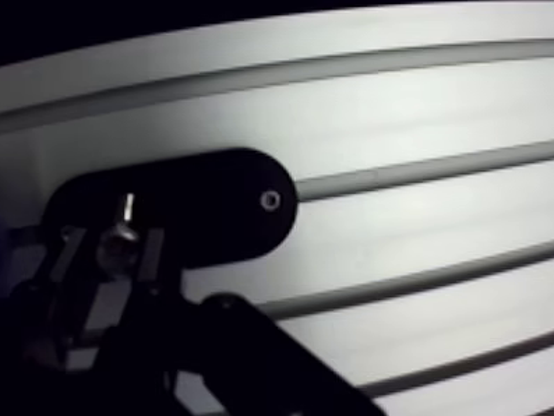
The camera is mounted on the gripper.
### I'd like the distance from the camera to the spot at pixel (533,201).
about 24.2 centimetres

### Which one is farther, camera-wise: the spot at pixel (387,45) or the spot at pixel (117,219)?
the spot at pixel (387,45)

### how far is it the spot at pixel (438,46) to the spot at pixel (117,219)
about 15.8 centimetres

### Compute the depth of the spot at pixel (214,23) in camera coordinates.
about 21.2 centimetres

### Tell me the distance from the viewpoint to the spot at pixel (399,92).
about 22.5 centimetres

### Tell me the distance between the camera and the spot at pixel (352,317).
about 23.7 centimetres

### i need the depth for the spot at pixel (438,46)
about 22.8 centimetres

